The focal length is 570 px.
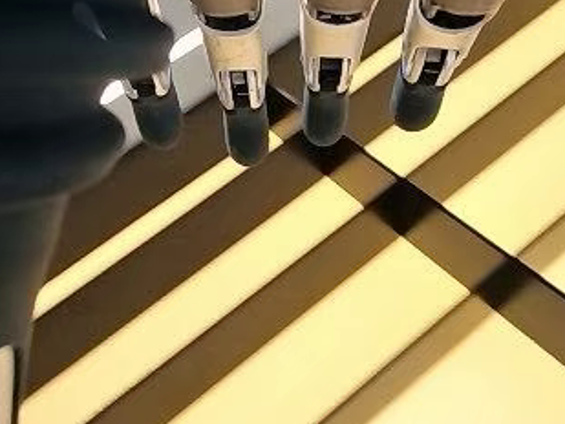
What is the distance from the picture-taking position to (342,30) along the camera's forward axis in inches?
5.81

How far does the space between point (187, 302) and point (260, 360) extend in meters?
0.131

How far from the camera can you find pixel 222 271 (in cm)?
79.2

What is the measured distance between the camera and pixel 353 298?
2.515 ft

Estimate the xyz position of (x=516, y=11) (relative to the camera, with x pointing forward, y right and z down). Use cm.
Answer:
(96.9, 36.0, -30.4)

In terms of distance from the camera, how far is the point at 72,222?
33.62 inches

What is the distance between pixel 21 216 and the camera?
0.061 meters

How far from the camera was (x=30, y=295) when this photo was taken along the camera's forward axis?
6.8cm

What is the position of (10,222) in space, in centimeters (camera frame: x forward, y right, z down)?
(6.1, -3.0, 0.1)

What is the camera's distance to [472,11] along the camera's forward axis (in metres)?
0.120

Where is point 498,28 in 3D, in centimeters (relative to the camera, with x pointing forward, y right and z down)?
(95.5, 32.8, -27.6)

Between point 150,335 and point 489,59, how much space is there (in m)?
0.648

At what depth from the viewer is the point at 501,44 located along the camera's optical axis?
0.940m

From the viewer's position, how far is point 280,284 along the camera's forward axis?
78.0 cm
